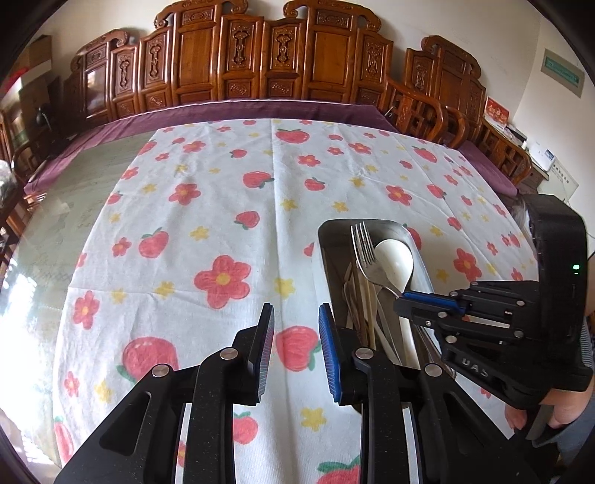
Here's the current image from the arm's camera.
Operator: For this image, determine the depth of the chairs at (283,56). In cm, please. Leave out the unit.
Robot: 84.7
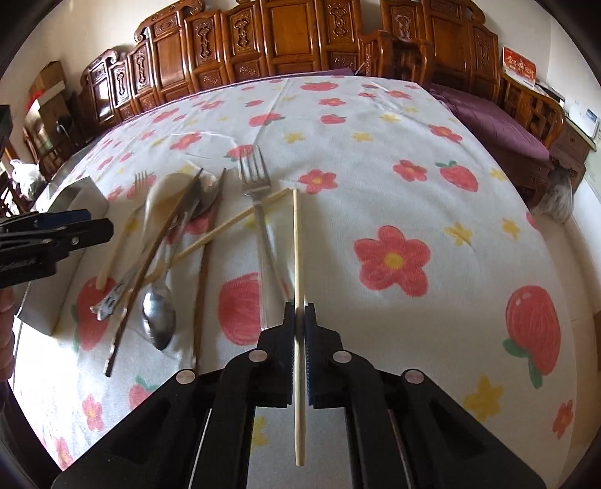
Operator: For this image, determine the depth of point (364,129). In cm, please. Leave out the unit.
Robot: 25.7
